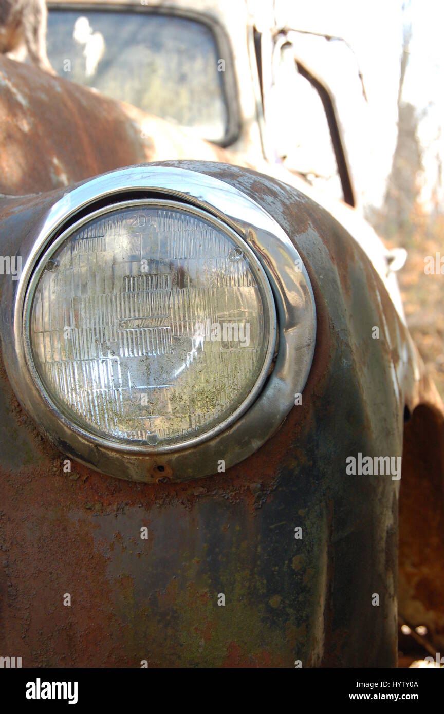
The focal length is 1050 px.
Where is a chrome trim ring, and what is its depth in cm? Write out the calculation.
Position in the image: (262, 290)
Opposite edges: (31, 372), (266, 280)
Size in pixels = sqrt((266 - 31)**2 + (372 - 280)**2) = 252 px
Real size ~ 17.7 cm
Depth = focal length * real size / size in pixels = 1050 * 17.7 / 252 = 73.8 cm
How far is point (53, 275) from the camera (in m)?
0.740
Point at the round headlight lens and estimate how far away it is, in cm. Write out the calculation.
Position in the image: (151, 324)
Opposite edges: (59, 238), (243, 410)
Size in pixels = sqrt((243 - 59)**2 + (410 - 238)**2) = 252 px
Real size ~ 17.4 cm
Depth = focal length * real size / size in pixels = 1050 * 17.4 / 252 = 72.5 cm
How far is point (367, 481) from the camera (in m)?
0.791
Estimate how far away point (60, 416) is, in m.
0.740
